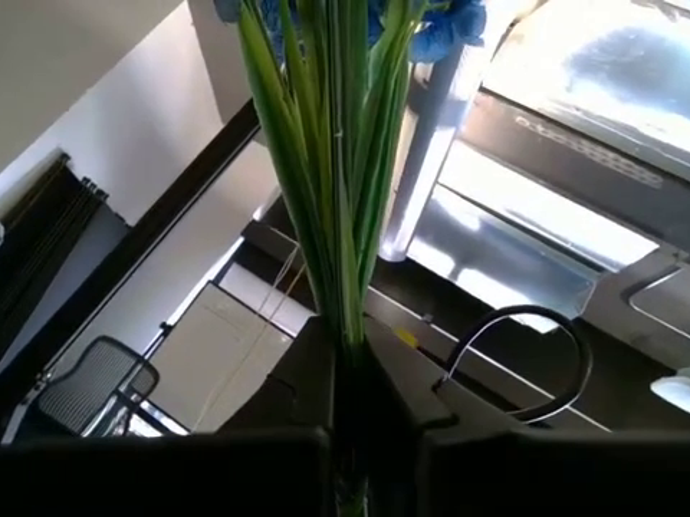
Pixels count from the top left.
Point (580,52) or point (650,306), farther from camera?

point (650,306)

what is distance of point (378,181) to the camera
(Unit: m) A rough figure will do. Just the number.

0.1

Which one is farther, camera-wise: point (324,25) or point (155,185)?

point (155,185)

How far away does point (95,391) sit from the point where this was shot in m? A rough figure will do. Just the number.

2.6

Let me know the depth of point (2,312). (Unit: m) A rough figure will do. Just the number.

2.6

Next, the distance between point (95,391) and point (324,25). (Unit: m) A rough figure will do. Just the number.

3.0

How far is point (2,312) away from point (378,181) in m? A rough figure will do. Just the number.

3.3

